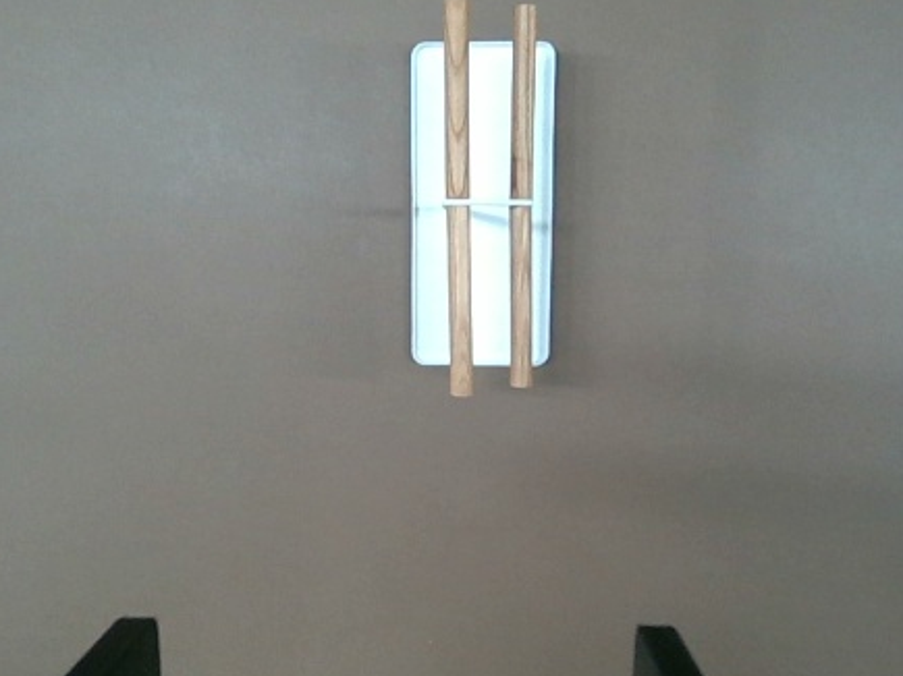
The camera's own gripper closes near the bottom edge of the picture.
How far sideways, vertically and forward or back is the rack at (482, 195) from the tool tip?
You'd move 3.2 centimetres right, 14.4 centimetres up and 38.9 centimetres forward.
